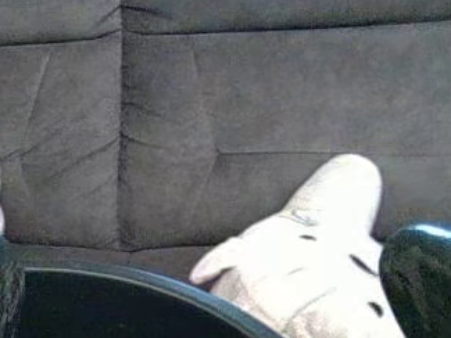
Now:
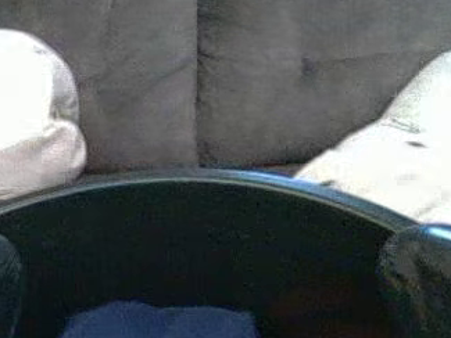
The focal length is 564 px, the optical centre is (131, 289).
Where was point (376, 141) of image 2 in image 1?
[274, 232]
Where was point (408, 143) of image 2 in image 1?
[301, 236]
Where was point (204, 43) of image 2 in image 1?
[127, 129]
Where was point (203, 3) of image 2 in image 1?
[126, 93]
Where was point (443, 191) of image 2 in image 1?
[330, 282]
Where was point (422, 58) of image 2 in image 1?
[319, 159]
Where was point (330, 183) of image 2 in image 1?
[231, 269]
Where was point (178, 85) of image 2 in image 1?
[100, 165]
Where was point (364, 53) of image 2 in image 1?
[269, 150]
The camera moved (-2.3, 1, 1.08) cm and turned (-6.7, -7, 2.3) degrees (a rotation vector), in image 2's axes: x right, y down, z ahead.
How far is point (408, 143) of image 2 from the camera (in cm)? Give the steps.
Same point in image 1: (301, 236)
Lens distortion: small
With the camera's turn undone = (301, 236) rotated by (6.7, 7, -2.3) degrees = (380, 156)
Shift in x = 380 - 408 = -28 px
Pixels from centre = 380 - 131 = 249 px
Depth = (focal length * move right - pixels from centre * move ahead) / shift = (564 * (-2.3) - 249 * 1.08) / (-28) = (-1297.2 - 268.92) / (-28) = -1566.12 / (-28) = 55.9 cm
